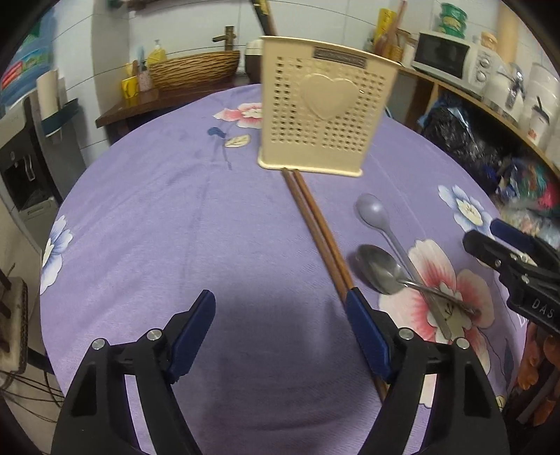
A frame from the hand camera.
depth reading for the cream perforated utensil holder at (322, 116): 195 mm.
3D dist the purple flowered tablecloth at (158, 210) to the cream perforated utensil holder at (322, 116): 192 mm.
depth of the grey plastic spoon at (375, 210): 199 mm.
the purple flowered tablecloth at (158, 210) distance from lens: 189 mm.
